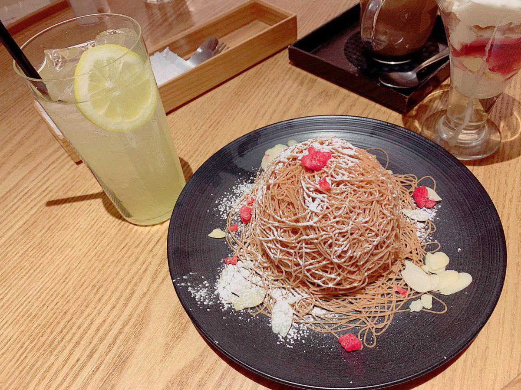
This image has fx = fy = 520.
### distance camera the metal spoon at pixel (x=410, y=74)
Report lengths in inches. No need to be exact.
18

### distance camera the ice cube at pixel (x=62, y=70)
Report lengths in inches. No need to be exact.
14

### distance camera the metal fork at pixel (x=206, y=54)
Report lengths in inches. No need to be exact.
20

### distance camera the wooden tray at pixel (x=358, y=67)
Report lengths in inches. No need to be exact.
19

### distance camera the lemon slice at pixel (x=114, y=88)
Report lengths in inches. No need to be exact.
13

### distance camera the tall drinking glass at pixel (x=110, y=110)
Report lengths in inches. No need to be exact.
13

